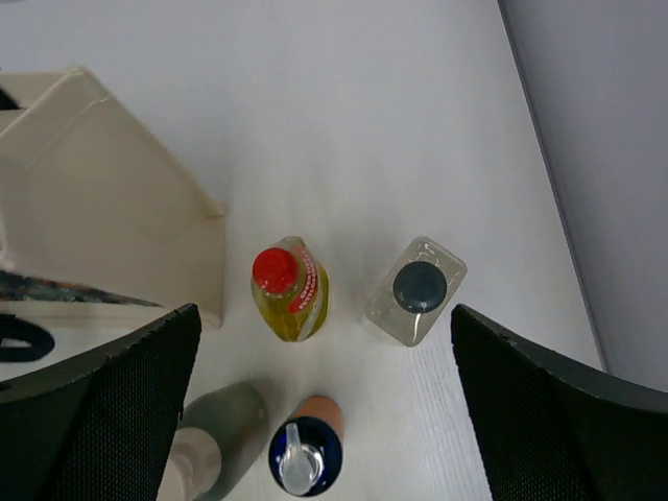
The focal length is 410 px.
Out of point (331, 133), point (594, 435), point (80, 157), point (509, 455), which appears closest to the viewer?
point (594, 435)

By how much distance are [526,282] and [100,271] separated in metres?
0.41

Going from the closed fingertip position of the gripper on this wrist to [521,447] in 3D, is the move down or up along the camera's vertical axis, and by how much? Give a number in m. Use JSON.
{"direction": "down", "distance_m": 0.025}

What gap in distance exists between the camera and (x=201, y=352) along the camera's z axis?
17.65 inches

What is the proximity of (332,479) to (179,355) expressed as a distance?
208 mm

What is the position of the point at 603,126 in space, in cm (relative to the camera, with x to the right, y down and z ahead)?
(27.9, -13.1, 41.8)

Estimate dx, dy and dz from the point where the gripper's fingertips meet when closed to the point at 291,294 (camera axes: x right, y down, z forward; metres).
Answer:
(-0.025, 0.008, 0.133)

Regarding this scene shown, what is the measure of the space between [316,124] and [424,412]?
1.156 feet

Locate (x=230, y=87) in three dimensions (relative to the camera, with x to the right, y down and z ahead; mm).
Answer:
(-132, -212, 518)

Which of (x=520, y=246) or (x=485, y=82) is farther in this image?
(x=485, y=82)

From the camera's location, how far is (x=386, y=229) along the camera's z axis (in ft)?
1.54

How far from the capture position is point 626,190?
401 mm

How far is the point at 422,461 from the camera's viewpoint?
41.5 cm

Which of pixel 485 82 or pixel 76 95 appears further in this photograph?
pixel 485 82

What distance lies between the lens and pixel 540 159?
0.48 metres

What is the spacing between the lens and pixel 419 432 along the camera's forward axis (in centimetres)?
42.1

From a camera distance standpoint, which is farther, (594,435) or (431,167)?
(431,167)

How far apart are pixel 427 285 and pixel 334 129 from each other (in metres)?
0.29

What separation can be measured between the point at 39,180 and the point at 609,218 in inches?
19.81

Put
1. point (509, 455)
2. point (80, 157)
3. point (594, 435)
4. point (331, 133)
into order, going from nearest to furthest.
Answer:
point (594, 435) → point (509, 455) → point (80, 157) → point (331, 133)

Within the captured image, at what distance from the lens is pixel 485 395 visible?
11.6 centimetres

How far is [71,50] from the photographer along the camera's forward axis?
21.30 inches

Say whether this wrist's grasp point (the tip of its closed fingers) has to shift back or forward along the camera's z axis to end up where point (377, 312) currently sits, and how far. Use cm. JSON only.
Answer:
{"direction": "forward", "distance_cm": 14.1}

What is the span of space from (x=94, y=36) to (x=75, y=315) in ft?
1.23

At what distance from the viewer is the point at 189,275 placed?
1.310 feet

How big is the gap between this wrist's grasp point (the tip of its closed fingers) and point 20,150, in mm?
202

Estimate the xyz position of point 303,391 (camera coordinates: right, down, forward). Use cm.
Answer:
(-3.3, 14.7, 43.5)
